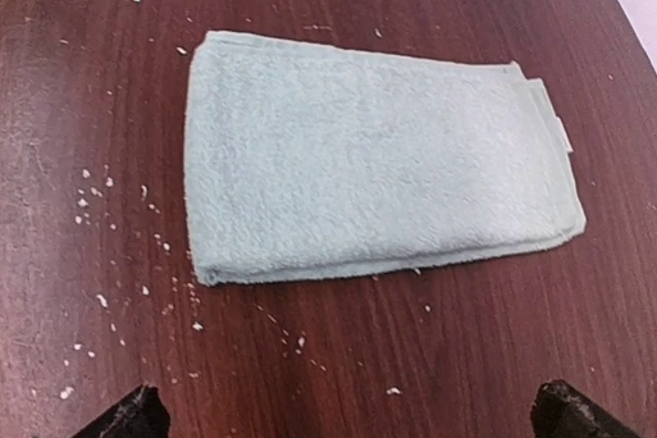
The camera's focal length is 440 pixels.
Where is the towel @ (341, 163) relative to my fingertips, in my own frame? Report lengths in inches.

0.2 inches to the left; 0.3 inches up; 5.7 inches forward

